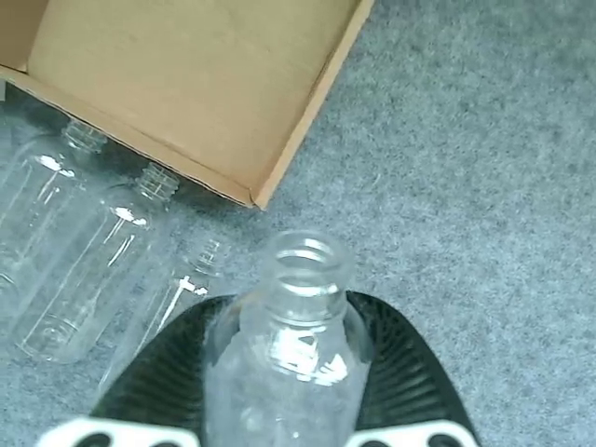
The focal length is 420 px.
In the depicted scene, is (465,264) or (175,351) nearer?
(175,351)

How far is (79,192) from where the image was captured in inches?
9.28

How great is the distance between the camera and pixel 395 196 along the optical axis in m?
0.243

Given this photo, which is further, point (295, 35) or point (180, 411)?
point (295, 35)

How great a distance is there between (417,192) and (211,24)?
0.477ft

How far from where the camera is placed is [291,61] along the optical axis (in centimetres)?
22.9

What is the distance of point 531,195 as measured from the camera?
0.808 ft

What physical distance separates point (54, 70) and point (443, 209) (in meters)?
0.227

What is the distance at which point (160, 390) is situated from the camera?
0.084m

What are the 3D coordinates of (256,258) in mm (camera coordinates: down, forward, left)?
(20, 246, 31)

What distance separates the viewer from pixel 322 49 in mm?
228

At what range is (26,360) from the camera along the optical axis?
0.250 m

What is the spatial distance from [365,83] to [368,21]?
3.2cm

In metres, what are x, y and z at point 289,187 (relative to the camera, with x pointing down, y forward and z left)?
(-0.021, 0.240, 0.011)

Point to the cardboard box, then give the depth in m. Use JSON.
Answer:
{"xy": [187, 84], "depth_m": 0.228}

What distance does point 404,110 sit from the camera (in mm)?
236

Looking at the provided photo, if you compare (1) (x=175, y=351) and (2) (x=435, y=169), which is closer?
(1) (x=175, y=351)

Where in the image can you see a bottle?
[296,318]

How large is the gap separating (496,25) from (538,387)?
0.220 meters
